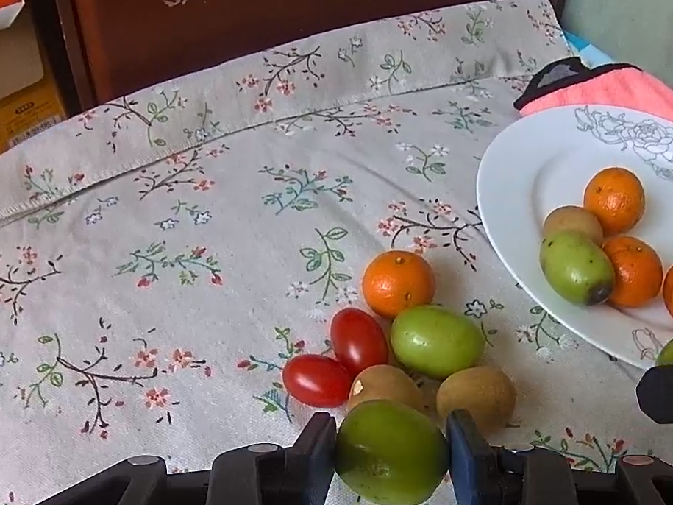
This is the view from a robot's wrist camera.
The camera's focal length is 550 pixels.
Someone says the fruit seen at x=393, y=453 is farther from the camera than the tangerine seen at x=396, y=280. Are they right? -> No.
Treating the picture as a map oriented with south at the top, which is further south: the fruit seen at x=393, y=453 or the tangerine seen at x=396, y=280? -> The tangerine.
